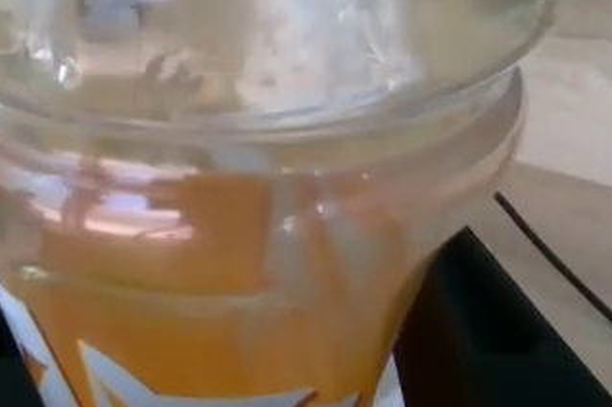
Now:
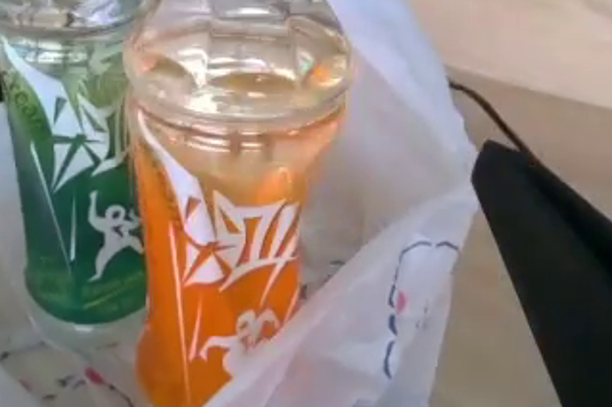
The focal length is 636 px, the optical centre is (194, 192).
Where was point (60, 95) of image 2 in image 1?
out of view
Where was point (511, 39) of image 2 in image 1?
[525, 115]
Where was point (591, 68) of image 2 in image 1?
out of view
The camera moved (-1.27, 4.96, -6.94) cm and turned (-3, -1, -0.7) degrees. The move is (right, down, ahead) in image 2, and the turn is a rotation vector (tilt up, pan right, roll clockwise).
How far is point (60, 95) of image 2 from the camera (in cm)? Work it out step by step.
In image 1: out of view, so can't triangulate
Estimated depth ≈ 22.3 cm
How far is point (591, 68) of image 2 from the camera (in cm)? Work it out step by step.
In image 1: out of view, so can't triangulate
Estimated depth ≈ 49.7 cm
